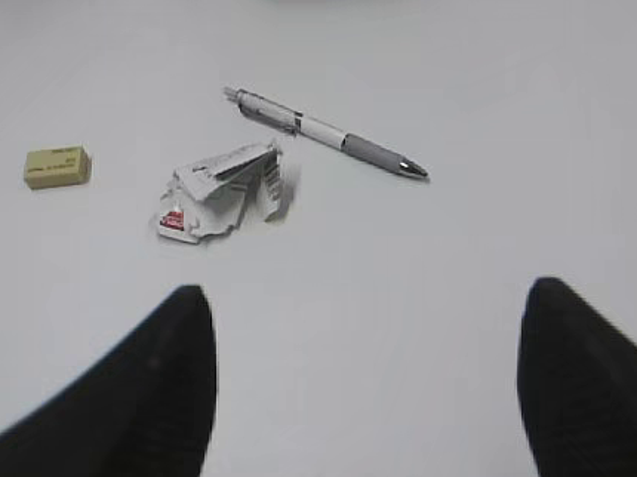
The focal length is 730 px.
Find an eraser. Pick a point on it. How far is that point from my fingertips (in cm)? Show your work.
Where the fingertips would meet: pixel (368, 337), depth: about 12.1 cm
Eraser: pixel (62, 166), depth: about 42.7 cm
Ahead = object depth - fingertip depth = 42.7 - 12.1 = 30.6 cm
Right of the fingertips: about -18.1 cm
Down from the fingertips: about -3.6 cm
Straight-line distance = sqrt(ahead^2 + right^2 + down^2) = sqrt(30.6^2 + (-18.1)^2 + (-3.6)^2) = 35.7 cm
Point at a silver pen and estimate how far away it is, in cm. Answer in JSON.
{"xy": [259, 108], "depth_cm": 45.3}
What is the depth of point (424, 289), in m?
0.38
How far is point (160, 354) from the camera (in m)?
0.09
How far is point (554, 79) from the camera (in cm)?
46.7
